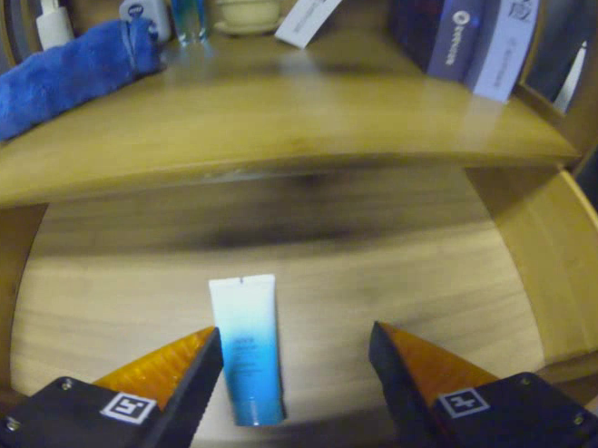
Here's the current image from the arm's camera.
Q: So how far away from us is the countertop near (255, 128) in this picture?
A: 149 millimetres
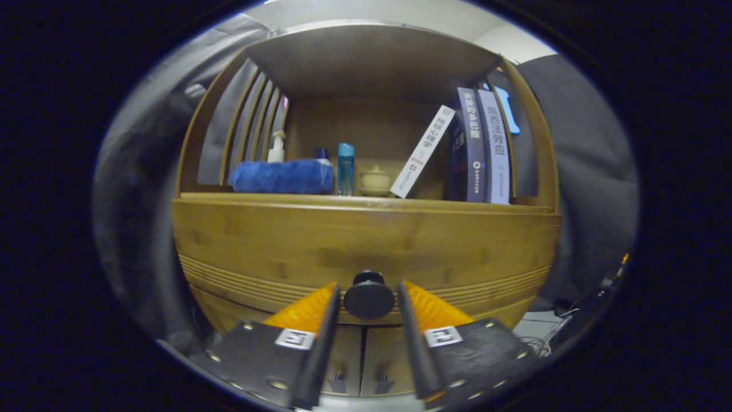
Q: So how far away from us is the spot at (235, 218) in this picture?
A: 152 millimetres
